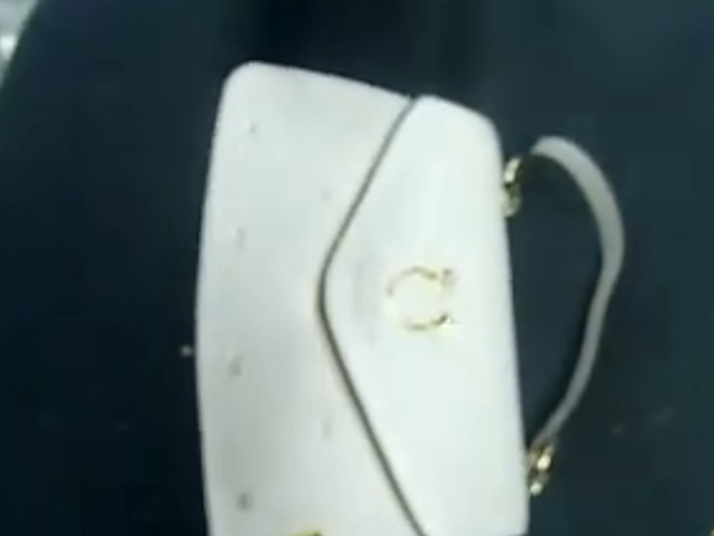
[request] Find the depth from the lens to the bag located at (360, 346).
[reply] 19.3 cm.
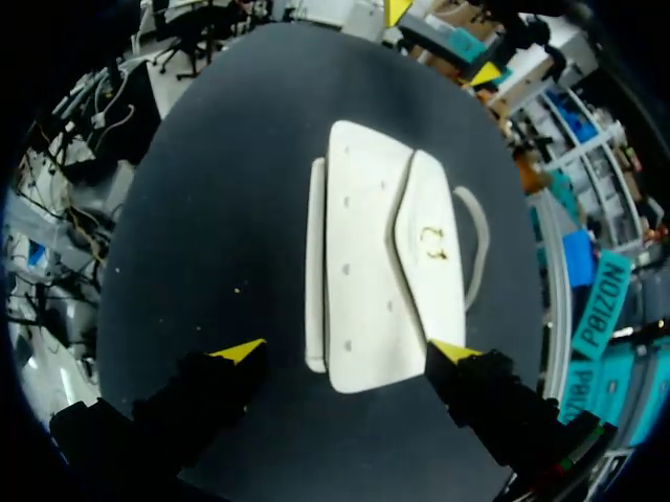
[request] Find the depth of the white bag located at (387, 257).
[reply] 14.9 cm.
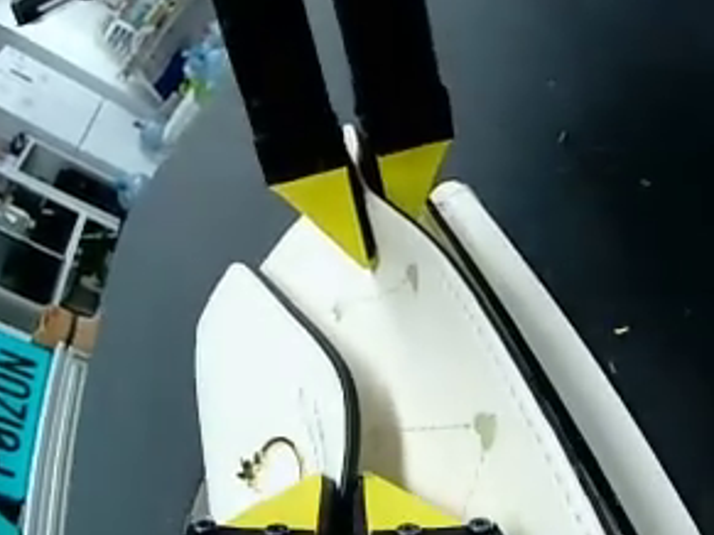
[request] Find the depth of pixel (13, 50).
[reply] 396.2 cm.
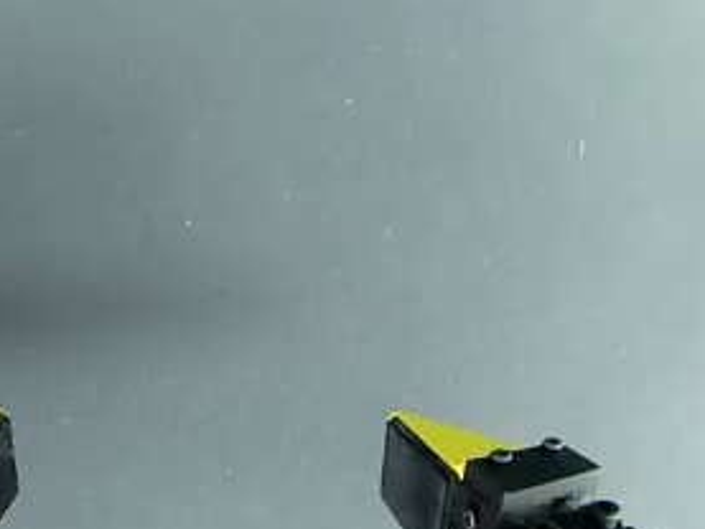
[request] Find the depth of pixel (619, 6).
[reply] 36.7 cm.
